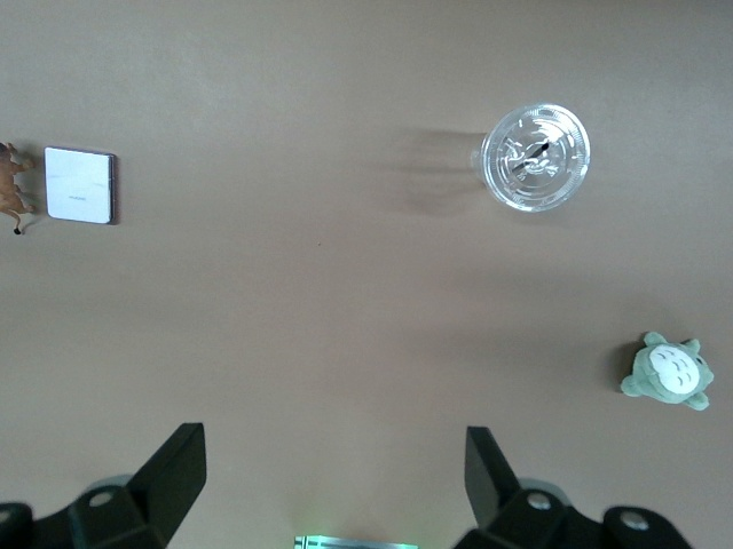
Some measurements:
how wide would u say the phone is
About 82 mm, judging by the image.

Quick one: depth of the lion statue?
530 mm, roughly.

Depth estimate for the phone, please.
Around 534 mm.

